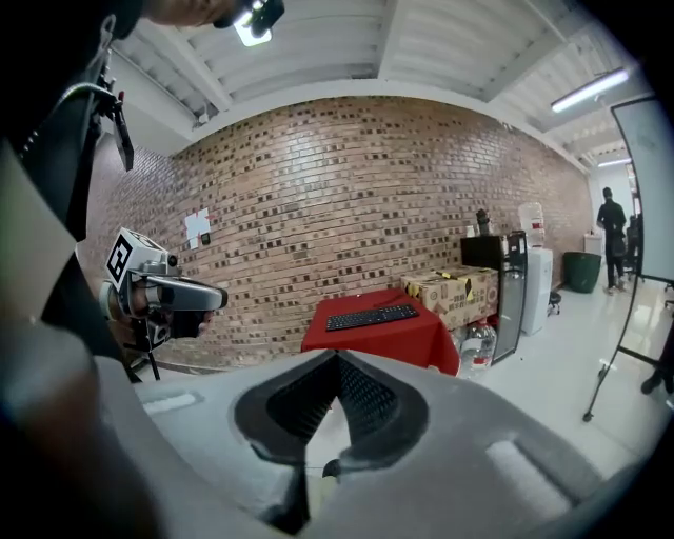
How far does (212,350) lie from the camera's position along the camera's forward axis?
1.280m

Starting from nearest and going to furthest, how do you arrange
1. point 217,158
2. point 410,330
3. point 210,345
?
point 410,330, point 217,158, point 210,345

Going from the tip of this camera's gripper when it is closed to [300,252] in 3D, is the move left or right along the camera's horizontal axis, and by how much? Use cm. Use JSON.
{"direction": "left", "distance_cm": 26.7}

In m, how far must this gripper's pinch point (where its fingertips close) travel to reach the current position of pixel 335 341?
0.541

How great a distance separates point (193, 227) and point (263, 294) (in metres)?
0.908

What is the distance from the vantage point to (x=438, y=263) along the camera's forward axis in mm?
1179

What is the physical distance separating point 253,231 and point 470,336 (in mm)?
1885

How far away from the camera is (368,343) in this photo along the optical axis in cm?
59.1

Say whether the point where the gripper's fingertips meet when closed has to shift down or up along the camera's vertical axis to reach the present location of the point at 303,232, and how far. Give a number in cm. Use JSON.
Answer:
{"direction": "up", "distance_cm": 34.9}

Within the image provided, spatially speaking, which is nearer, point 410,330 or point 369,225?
point 410,330

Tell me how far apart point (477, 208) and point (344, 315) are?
1500mm

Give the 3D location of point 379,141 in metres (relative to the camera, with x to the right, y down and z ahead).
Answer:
(0.334, -1.040, 1.033)

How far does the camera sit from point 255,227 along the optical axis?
1.124 m

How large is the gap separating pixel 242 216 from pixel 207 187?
1.579ft

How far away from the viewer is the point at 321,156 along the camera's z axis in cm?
105.1

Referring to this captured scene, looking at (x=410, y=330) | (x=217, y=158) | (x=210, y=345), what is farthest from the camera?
(x=210, y=345)

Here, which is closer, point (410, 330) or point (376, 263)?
point (410, 330)

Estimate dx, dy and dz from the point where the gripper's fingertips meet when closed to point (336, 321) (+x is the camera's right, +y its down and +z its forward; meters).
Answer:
(0.002, 0.185, 0.640)

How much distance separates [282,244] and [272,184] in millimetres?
477

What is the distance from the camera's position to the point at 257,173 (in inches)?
41.71

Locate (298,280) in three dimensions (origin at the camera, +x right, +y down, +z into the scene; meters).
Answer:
(-0.296, 0.063, 1.187)

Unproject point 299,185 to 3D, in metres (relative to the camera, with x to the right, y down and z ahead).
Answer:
(-0.283, -0.646, 1.084)

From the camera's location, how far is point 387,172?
3.523 feet

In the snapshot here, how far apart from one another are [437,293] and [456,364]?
392 mm

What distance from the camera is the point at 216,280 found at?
117.9 centimetres

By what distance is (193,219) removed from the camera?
3.593 ft

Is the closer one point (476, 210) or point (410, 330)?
point (410, 330)
